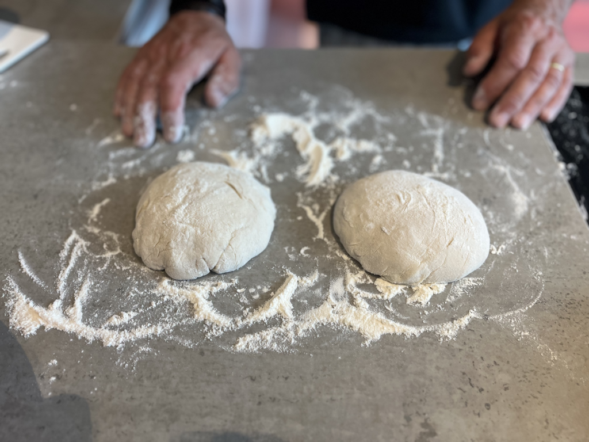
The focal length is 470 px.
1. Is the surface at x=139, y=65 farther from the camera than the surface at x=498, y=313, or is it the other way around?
the surface at x=139, y=65
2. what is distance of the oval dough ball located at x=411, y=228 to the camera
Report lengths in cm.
54.5 centimeters
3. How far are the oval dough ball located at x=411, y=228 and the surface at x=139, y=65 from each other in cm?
48.1 centimeters
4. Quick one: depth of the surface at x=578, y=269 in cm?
56.5 centimeters
